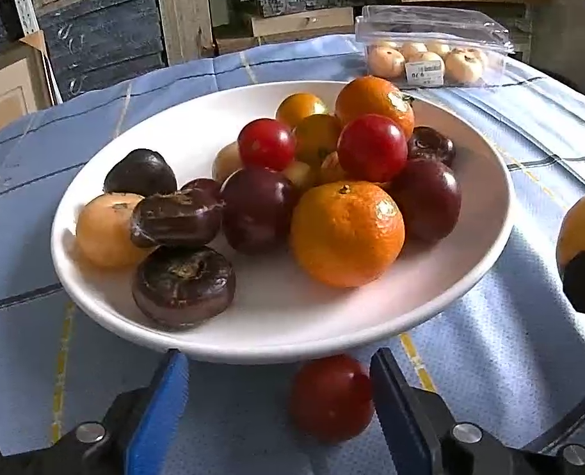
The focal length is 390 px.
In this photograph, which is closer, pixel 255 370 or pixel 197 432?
pixel 197 432

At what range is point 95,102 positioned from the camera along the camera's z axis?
45.9 cm

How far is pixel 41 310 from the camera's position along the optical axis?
189 millimetres

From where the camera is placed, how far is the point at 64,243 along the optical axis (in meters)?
0.176

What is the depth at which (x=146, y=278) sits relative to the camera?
15.3 cm

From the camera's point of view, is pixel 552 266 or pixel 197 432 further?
pixel 552 266

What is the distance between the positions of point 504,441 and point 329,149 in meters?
0.173

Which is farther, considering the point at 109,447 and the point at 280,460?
the point at 280,460

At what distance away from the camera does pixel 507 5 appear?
1.187 m

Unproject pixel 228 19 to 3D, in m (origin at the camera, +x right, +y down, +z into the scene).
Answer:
(-0.222, -0.778, 1.236)

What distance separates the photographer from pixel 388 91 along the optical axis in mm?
202

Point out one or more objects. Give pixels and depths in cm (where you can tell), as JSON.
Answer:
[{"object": "white plate", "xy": [463, 268]}, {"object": "red tomato", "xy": [332, 397], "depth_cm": 11.9}]

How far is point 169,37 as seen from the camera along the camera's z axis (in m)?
1.139

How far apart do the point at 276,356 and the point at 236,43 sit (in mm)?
1280

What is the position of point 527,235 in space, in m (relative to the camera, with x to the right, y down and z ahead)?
(0.135, -0.002, 0.198)

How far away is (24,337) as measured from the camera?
175mm

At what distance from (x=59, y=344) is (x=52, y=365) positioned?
1.3 cm

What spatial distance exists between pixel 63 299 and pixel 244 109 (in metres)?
0.201
